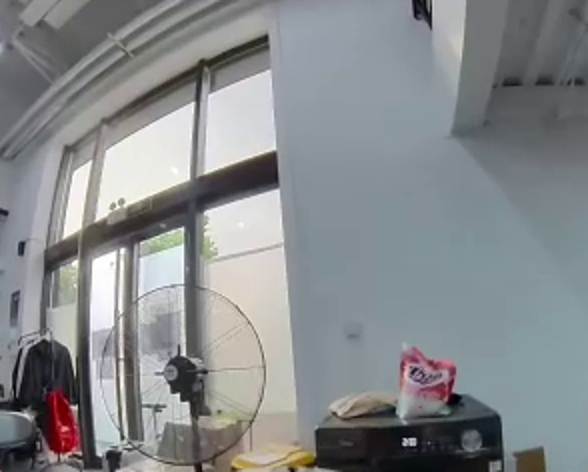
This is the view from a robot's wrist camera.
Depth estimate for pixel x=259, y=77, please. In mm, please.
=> I'd estimate 3145 mm.
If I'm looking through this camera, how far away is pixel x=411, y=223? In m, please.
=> 1.744 m or so.
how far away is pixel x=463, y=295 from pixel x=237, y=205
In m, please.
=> roughly 1.922 m
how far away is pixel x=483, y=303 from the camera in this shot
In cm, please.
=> 144.9 cm from the camera.
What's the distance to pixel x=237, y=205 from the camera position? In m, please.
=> About 2.671 m from the camera.
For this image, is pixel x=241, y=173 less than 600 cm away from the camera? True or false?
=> True.
